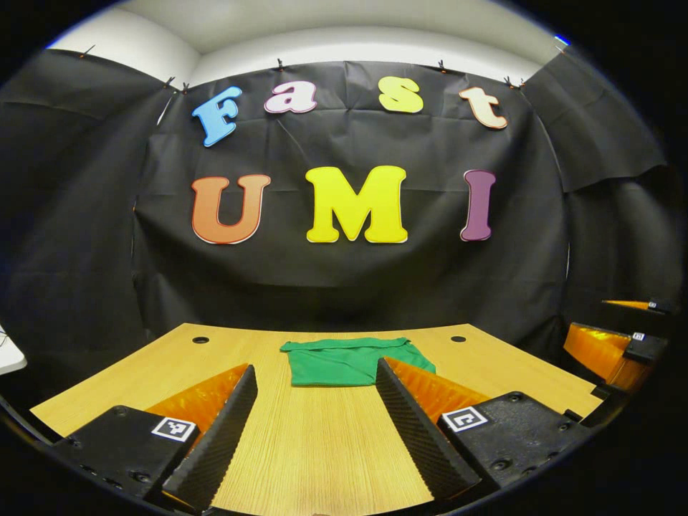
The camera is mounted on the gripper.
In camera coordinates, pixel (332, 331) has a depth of seventy-six centimetres.
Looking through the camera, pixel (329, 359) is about fifty-three centimetres away.
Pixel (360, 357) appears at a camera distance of fifty-four centimetres.
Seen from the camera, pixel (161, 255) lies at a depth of sixty-seven centimetres.
